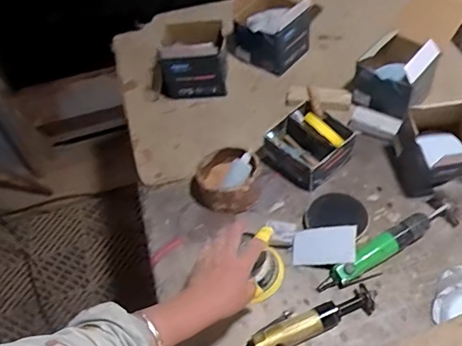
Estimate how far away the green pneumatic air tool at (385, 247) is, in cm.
81.7
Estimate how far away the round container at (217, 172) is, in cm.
91.5
